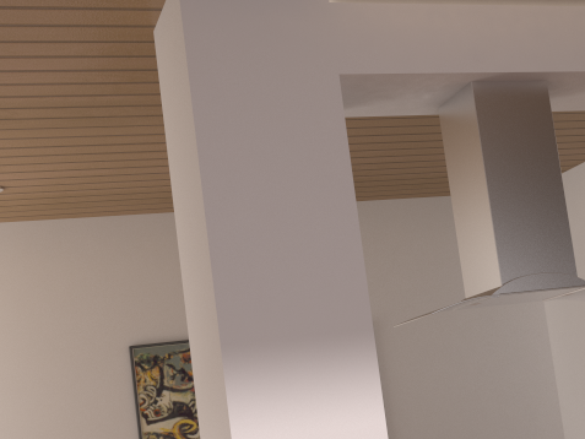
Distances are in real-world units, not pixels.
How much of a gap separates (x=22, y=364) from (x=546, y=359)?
286 cm

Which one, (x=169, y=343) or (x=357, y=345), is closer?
(x=357, y=345)

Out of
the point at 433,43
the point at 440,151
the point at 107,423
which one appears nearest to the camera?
the point at 433,43

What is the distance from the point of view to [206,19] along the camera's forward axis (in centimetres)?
286

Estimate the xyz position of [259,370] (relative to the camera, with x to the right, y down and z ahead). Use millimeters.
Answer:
(-81, 374, 2698)

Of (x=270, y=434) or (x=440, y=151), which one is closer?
(x=270, y=434)

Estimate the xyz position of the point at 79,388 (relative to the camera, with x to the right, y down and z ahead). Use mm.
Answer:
(-1038, 830, 5449)

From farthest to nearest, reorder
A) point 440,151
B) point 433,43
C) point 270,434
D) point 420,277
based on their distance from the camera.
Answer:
point 420,277 > point 440,151 > point 433,43 > point 270,434

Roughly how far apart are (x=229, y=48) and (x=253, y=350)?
78 centimetres

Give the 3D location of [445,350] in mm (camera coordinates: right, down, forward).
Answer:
(853, 729, 5998)

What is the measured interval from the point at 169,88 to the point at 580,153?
3.04 metres

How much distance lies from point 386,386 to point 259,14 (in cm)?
335

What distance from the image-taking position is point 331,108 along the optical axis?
2899mm

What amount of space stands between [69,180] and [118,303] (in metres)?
0.94

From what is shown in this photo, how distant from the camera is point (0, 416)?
533 centimetres

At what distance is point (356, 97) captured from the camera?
10.3 ft

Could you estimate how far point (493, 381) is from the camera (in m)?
6.03

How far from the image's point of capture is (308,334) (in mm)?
2750

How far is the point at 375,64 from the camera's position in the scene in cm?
296

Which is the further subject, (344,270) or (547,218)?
(547,218)

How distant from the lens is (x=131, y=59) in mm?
3450

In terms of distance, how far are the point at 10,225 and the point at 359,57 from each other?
10.0 ft

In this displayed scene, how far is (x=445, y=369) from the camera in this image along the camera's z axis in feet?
19.6
